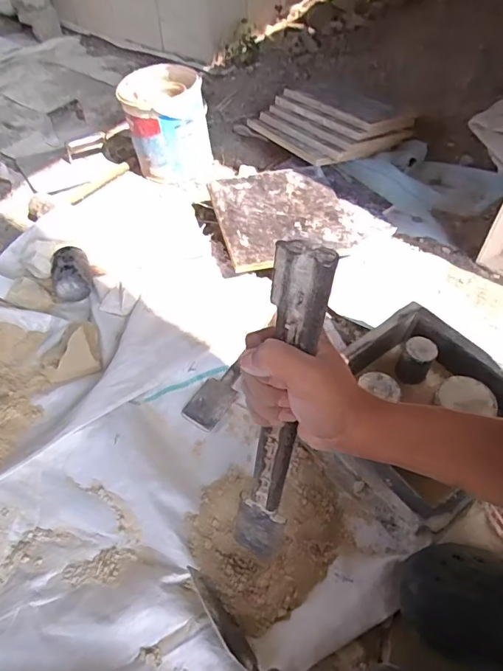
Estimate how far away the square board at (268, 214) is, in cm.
91.9
